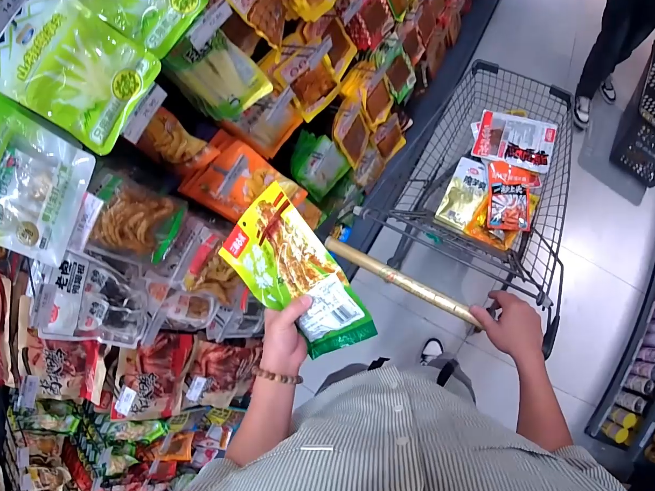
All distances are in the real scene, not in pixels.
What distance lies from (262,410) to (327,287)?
213 mm

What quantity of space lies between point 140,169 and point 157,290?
334mm

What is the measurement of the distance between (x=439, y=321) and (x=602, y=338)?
87.2cm

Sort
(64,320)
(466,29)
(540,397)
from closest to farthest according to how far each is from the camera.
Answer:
(540,397) < (64,320) < (466,29)

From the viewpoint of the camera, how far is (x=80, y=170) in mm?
423

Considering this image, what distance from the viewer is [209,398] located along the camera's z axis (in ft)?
3.89

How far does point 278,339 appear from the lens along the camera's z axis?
0.46 meters

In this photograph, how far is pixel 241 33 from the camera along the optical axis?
0.72 m

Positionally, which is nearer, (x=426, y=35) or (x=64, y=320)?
(x=64, y=320)

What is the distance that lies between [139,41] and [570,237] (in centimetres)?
176.4

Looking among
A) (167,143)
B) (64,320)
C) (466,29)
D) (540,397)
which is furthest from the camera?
(466,29)

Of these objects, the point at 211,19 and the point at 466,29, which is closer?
the point at 211,19

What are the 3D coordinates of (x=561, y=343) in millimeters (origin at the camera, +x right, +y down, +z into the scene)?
(1156, 517, 1302)

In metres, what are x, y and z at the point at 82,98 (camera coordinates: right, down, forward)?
(-0.387, -0.220, 0.374)

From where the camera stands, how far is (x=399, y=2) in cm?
98.4

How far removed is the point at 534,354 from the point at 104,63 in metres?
0.84

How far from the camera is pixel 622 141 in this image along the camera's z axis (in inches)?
43.58

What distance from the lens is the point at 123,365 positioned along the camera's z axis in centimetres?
79.2

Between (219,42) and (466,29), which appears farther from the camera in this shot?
(466,29)

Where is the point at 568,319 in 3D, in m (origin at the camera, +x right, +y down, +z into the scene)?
(1.174, 0.391, 1.279)

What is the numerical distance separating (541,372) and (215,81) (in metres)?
0.86

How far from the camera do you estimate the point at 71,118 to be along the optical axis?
0.38 m

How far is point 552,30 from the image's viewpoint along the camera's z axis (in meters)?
1.51
